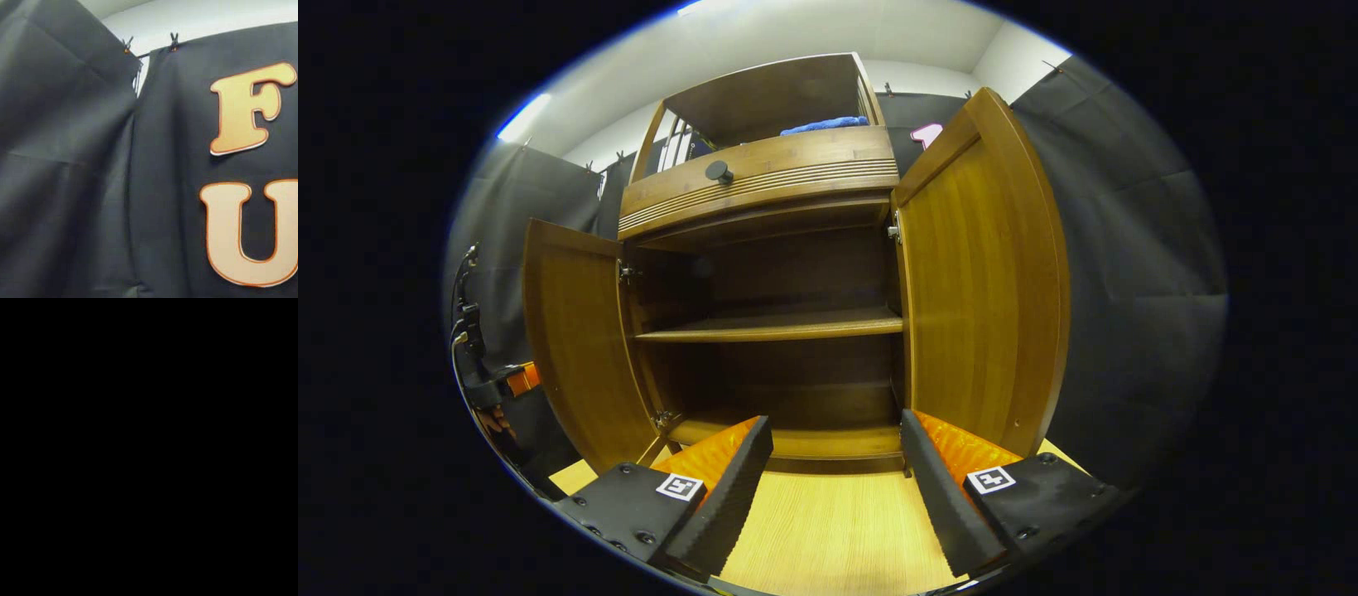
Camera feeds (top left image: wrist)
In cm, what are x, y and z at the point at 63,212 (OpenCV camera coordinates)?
(-24.0, 17.0, 82.9)

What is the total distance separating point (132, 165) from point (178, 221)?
0.27m

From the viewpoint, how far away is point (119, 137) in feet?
3.58

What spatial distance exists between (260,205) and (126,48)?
898 mm

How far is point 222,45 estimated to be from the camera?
1.12 meters

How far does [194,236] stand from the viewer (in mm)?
898

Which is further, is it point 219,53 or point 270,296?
point 219,53

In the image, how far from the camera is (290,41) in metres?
0.93

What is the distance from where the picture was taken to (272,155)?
79.9 cm

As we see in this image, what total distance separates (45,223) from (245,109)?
2.149ft

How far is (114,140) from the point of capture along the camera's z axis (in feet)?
3.50

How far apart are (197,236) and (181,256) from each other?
9.1 cm

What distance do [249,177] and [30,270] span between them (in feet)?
2.08

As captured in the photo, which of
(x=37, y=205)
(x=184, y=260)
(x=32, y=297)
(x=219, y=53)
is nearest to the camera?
(x=32, y=297)

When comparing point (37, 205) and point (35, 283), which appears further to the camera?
point (37, 205)

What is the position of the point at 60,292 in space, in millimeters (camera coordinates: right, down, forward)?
(-263, 378, 730)

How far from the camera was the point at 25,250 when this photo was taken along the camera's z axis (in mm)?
699

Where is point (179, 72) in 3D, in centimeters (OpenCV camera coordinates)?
(9.2, -33.0, 119.0)

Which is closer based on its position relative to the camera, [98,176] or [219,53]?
[98,176]

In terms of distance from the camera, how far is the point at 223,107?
966 millimetres

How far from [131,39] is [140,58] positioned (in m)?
0.11

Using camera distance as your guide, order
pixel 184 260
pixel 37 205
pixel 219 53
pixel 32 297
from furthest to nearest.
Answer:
pixel 219 53 > pixel 184 260 > pixel 37 205 > pixel 32 297

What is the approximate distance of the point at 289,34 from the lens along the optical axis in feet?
3.11
